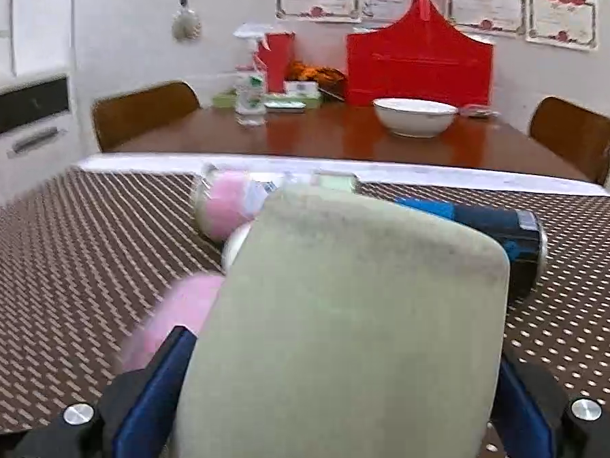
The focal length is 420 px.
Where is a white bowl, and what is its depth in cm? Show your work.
Location: (406, 117)
Edges: (377, 114), (452, 121)
Span in pixels = √((452 − 377)² + (121 − 114)²) = 75 px
Actual span ≈ 14.8 cm
Distance = focal length × actual span ÷ span in pixels = 420 × 14.8 ÷ 75 = 82.9 cm
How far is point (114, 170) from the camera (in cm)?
57.2
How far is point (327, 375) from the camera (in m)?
0.08
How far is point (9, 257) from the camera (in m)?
0.32
